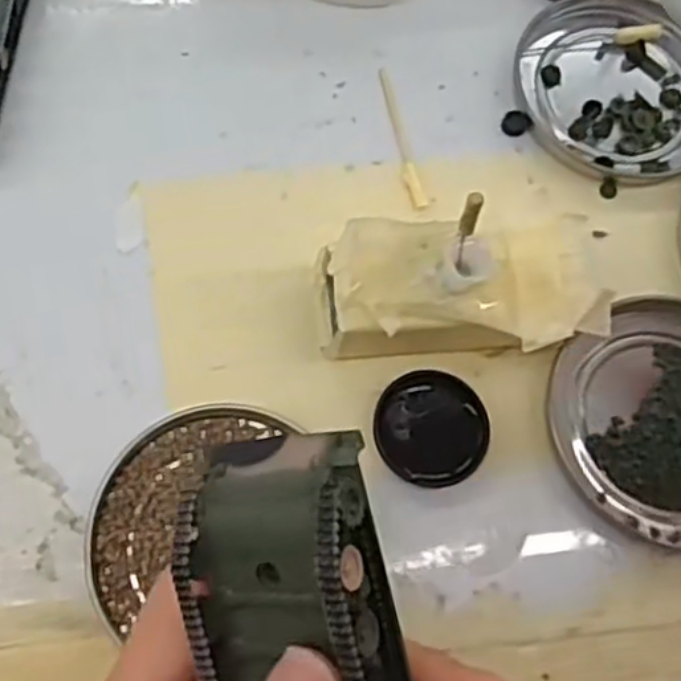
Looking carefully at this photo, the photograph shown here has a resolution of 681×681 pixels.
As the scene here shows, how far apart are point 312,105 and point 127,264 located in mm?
91

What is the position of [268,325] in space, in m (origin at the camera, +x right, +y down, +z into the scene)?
(-0.025, -0.006, 0.291)

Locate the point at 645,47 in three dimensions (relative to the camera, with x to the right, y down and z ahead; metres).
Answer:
(0.117, -0.114, 0.338)

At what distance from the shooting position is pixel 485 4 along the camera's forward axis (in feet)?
1.118

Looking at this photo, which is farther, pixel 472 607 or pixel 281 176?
pixel 281 176

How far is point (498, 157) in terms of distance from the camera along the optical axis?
0.320 m

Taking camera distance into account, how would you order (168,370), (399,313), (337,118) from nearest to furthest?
(399,313) < (168,370) < (337,118)

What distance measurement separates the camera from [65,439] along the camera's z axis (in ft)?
0.909

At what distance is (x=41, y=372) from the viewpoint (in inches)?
11.14

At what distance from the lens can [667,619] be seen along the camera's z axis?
0.926 feet

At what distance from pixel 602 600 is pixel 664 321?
0.305 ft

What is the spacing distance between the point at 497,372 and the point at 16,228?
17.1cm

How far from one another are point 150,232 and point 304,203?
0.182ft

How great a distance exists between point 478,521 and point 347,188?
12.0cm

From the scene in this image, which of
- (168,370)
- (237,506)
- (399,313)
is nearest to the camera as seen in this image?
(237,506)

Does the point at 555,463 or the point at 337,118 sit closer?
the point at 555,463

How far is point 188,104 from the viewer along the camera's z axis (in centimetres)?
31.4

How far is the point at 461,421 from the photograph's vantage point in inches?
11.37

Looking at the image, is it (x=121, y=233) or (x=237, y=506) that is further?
(x=121, y=233)

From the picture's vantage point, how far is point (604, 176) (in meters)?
0.321

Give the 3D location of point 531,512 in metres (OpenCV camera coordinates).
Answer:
(0.059, 0.052, 0.285)

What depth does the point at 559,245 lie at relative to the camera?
0.277m

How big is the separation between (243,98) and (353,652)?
212 mm
